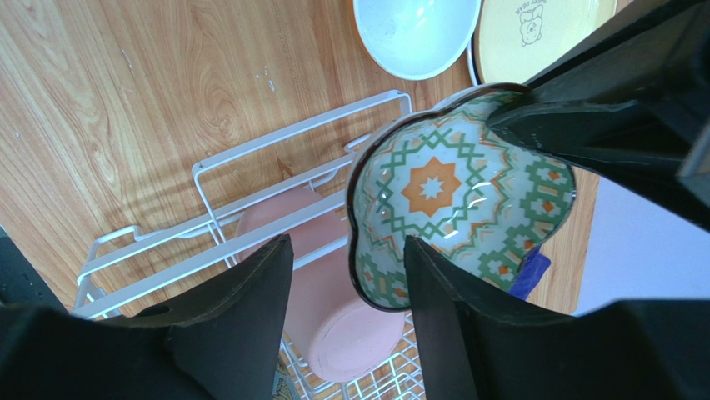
**Question:** If I'm looking through this camera, how far away is the patterned bowl seen at [447, 187]?
**Answer:** 6.6 inches

**Question:** The patterned bowl seen at [447, 187] — left of the gripper or not? Return a boolean.
**Answer:** false

